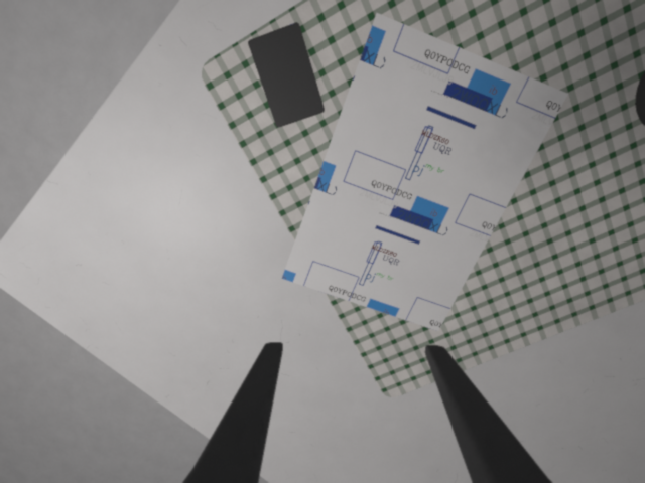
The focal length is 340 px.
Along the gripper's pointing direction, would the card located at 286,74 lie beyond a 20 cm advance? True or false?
true
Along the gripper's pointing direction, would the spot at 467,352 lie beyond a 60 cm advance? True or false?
false
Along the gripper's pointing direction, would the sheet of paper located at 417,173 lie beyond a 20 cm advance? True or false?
true
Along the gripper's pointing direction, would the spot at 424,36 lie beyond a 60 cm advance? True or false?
false
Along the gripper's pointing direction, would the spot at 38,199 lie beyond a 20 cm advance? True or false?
true
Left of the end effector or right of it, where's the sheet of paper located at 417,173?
right
